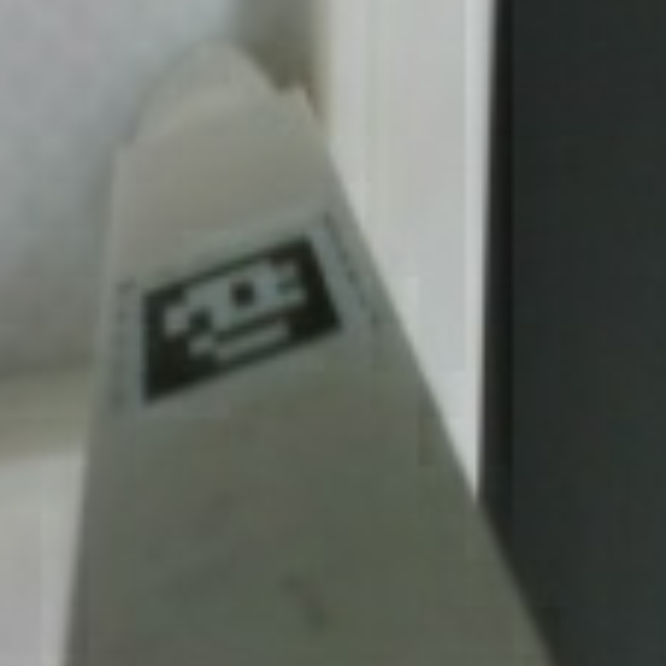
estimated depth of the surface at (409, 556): 75 mm.
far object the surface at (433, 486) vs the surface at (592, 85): The surface at (592, 85).
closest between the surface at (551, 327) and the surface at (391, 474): The surface at (391, 474).
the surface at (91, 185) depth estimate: 178 mm.
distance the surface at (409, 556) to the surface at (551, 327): 136 mm.
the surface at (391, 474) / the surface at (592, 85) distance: 129 mm.
